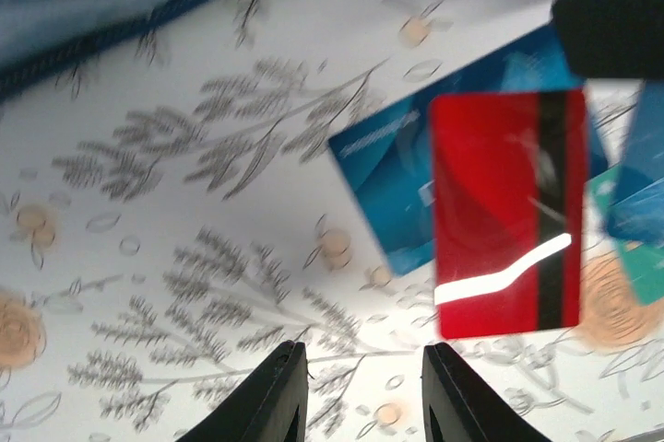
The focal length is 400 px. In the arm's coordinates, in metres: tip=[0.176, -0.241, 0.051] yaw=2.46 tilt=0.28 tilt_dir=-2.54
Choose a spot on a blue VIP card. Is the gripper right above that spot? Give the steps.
Blue VIP card: pixel (381, 147)
Where the gripper would land: (356, 296)
Offset right in the image ≈ 0.010 m
Offset up in the image ≈ 0.052 m
Image right, in the arm's axes = (cos(yaw), sin(yaw)) = (cos(2.46), sin(2.46)) = (-0.777, 0.630)
Image up, in the arm's axes = (-sin(yaw), cos(yaw)) = (-0.630, -0.777)
Move = offset right × image right + offset up × image up = 0.010 × (-0.777, 0.630) + 0.052 × (-0.630, -0.777) = (-0.041, -0.034) m
Target = tip + move = (0.176, -0.241) + (-0.041, -0.034) = (0.135, -0.275) m
Distance to move = √((-0.041)² + (-0.034)²) = 0.053 m
Lined up (within 0.02 m)? 0.053 ≥ 0.02, so no
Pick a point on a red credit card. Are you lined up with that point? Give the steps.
Red credit card: pixel (508, 137)
Where the gripper would land: (356, 296)
Offset right in the image ≈ 0.053 m
Offset up in the image ≈ 0.054 m
Image right, in the arm's axes = (cos(yaw), sin(yaw)) = (cos(2.46), sin(2.46)) = (-0.777, 0.630)
Image up, in the arm's axes = (-sin(yaw), cos(yaw)) = (-0.630, -0.777)
Move = offset right × image right + offset up × image up = 0.053 × (-0.777, 0.630) + 0.054 × (-0.630, -0.777) = (-0.075, -0.009) m
Target = tip + move = (0.176, -0.241) + (-0.075, -0.009) = (0.101, -0.250) m
Distance to move = √((-0.075)² + (-0.009)²) = 0.076 m
Lined up (within 0.02 m)? 0.076 ≥ 0.02, so no
